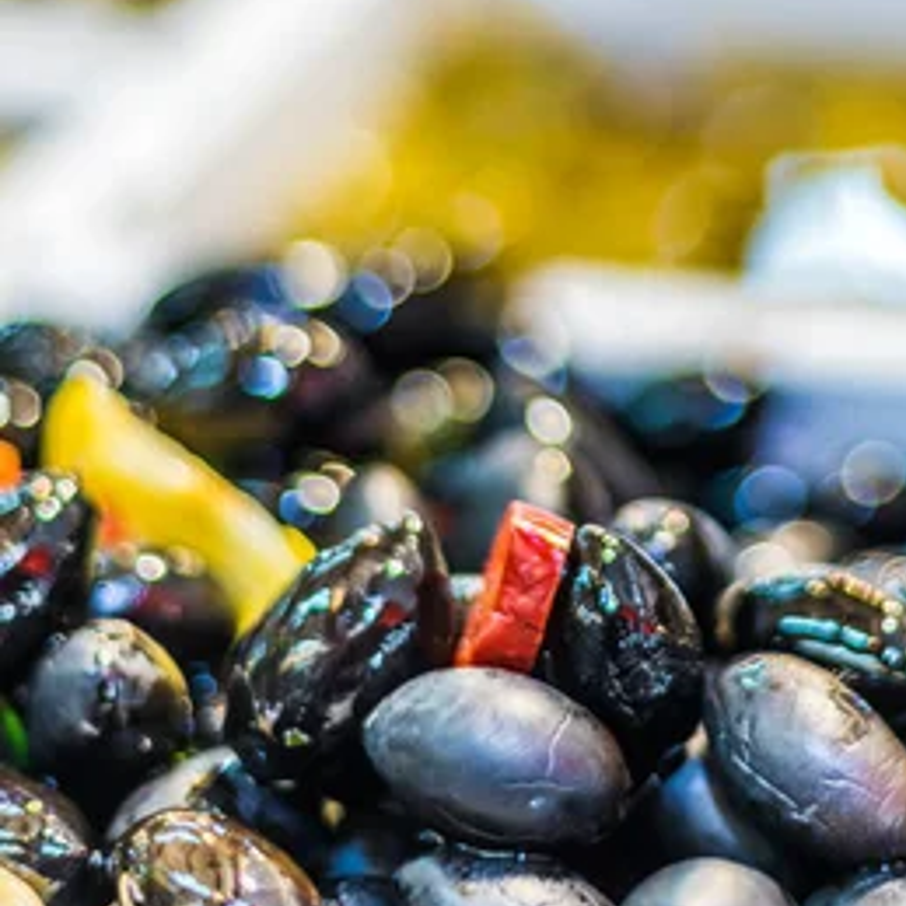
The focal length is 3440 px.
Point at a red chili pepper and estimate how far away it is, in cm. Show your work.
Position in the image: (515, 589)
Edges: (491, 666), (543, 512)
Apparent span = √((543 − 491)² + (666 − 512)²) = 163 px
True span ≈ 1.5 cm
Depth = focal length × true span ÷ apparent span = 3440 × 1.5 ÷ 163 = 31.7 cm
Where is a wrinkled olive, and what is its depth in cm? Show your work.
Position in the image: (337, 648)
Edges: (243, 757), (432, 536)
Apparent span = √((432 − 243)² + (757 − 536)²) = 291 px
True span ≈ 2.7 cm
Depth = focal length × true span ÷ apparent span = 3440 × 2.7 ÷ 291 = 31.9 cm
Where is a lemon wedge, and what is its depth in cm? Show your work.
Position in the image: (169, 494)
Edges: (50, 404), (285, 585)
Apparent span = √((285 − 50)² + (585 − 404)²) = 297 px
True span ≈ 3.3 cm
Depth = focal length × true span ÷ apparent span = 3440 × 3.3 ÷ 297 = 38.2 cm
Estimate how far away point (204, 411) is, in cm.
42.3
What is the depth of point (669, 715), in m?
0.326
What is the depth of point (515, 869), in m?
0.316
